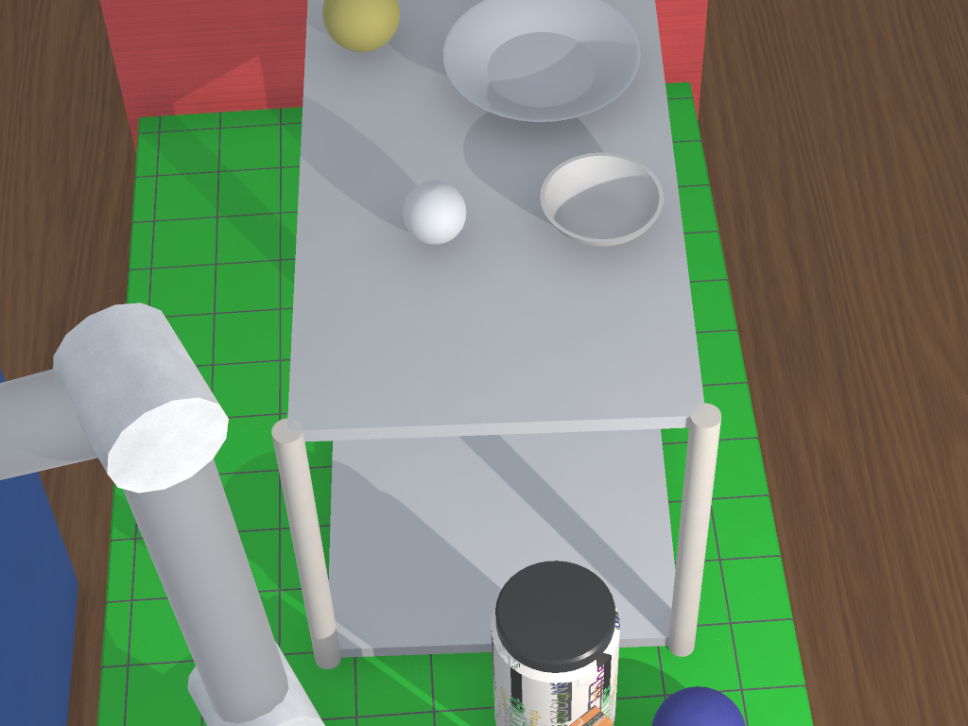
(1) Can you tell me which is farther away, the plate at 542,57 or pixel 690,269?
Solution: pixel 690,269
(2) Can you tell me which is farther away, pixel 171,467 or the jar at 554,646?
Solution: jar at 554,646
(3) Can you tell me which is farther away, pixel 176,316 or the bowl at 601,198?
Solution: pixel 176,316
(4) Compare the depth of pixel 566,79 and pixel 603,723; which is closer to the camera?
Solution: pixel 603,723
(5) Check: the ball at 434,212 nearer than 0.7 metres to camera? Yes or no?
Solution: No.
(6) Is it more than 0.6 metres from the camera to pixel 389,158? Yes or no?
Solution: Yes.
